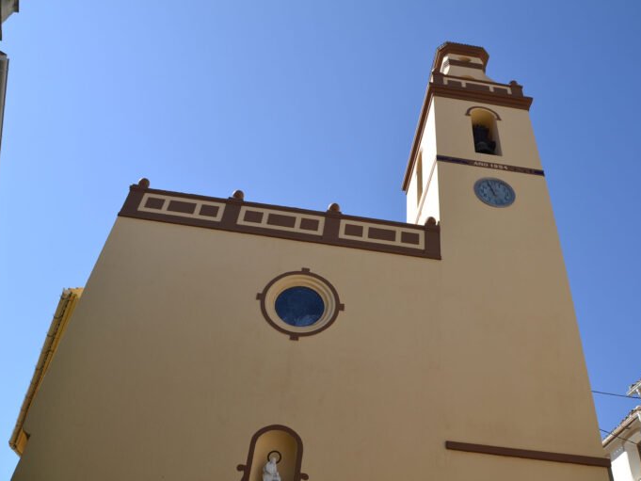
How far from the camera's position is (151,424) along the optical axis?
9445mm

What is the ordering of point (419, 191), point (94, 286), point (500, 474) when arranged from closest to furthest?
point (500, 474) → point (94, 286) → point (419, 191)

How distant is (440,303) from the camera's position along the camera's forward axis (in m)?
11.3

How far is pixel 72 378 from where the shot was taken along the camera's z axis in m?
9.87

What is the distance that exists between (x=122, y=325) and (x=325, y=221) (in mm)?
4225

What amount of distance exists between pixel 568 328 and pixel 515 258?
1706mm

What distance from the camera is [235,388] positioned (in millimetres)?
9951

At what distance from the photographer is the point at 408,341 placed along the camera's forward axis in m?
10.7

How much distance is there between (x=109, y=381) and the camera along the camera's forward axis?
988 cm

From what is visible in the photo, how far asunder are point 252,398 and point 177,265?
9.74ft

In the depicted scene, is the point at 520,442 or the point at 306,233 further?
the point at 306,233

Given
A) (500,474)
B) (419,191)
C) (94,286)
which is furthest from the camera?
(419,191)

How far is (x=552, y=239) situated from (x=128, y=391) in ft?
27.2

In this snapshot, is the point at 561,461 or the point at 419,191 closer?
the point at 561,461

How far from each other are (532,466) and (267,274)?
5.30 meters

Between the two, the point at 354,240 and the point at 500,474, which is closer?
the point at 500,474

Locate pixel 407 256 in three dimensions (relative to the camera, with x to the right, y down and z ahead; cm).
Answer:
(160, 30, 1198)

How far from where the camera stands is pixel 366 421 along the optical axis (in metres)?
9.69

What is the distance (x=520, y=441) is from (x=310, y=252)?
4828 mm

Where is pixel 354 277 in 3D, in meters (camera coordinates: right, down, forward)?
(0.61, 0.66, 11.62)

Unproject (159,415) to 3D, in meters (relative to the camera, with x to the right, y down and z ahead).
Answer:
(-2.36, 2.57, 9.55)

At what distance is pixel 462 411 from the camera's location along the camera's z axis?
32.4 ft

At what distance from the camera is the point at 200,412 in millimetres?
9646
